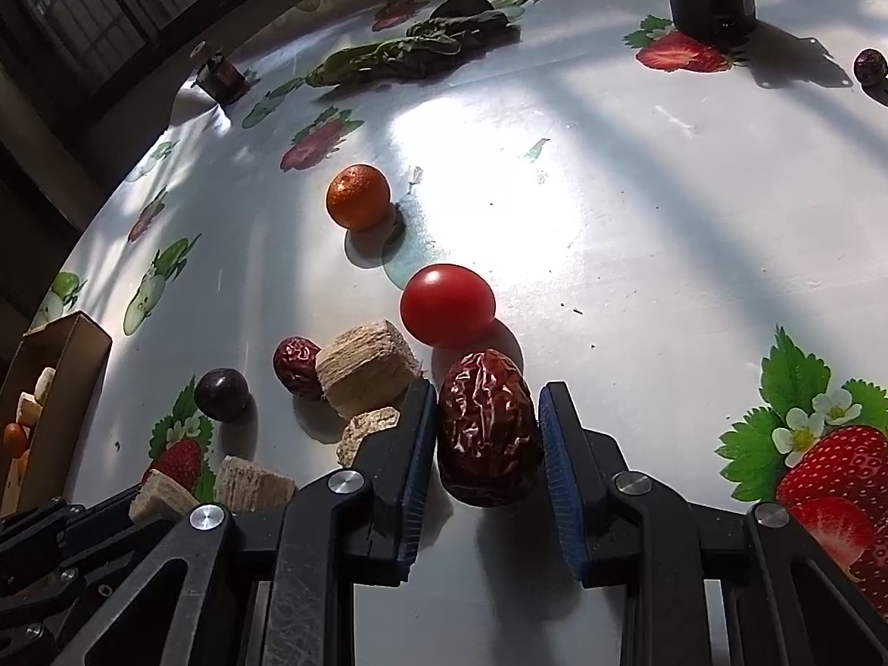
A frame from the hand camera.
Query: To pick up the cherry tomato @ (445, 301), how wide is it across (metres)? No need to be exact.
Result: 0.03
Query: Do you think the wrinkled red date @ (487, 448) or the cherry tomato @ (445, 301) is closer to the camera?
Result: wrinkled red date
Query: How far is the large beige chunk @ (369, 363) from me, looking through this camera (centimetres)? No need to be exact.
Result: 15
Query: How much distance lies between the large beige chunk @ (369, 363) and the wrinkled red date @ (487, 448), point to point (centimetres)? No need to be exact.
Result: 6
